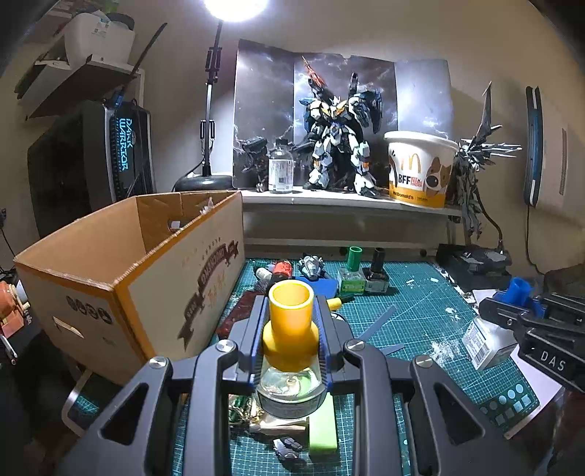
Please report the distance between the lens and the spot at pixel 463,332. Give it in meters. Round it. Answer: Approximately 0.26 metres.
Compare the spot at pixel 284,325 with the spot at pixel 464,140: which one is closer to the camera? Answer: Looks like the spot at pixel 284,325.
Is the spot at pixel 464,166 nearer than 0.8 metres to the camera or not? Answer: yes
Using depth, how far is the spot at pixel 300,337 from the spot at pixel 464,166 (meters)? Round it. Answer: 0.54 metres
